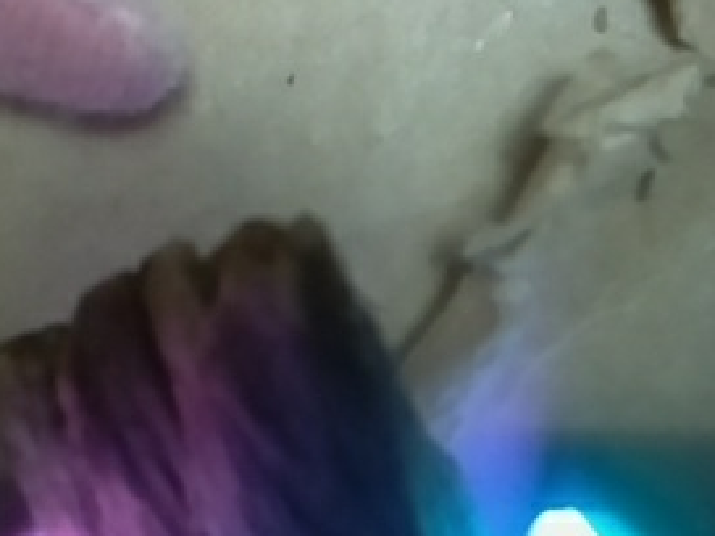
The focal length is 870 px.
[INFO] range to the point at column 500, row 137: 6.1 cm
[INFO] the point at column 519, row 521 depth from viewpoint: 6.5 cm
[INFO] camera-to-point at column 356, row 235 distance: 6.1 cm
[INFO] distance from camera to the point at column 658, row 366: 6.5 cm
